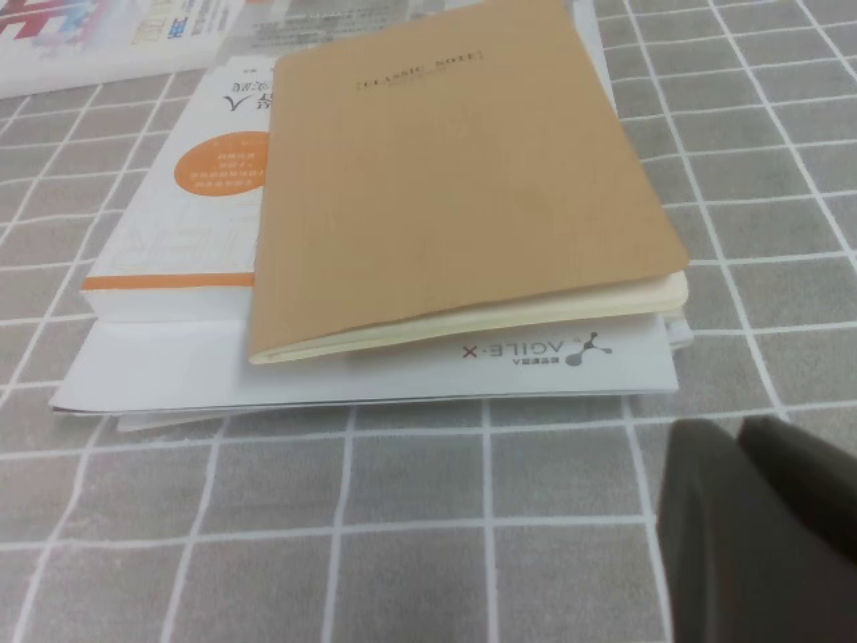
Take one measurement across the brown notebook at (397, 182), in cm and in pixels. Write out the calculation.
Physical size ≈ 13.7 cm
Endpoints: (263, 213), (621, 132)
Size in the image = √((621 − 263)² + (213 − 132)²) = 367 px
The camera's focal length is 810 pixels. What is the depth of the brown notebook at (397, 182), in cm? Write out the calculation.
Depth = focal length × physical size ÷ size in the image = 810 × 13.7 ÷ 367 = 30.2 cm
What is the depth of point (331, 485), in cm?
26.7
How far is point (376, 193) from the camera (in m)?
0.30
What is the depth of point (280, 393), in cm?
27.3
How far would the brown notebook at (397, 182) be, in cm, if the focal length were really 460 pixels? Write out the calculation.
Depth = focal length × physical size ÷ size in the image = 460 × 13.7 ÷ 367 = 17.2 cm
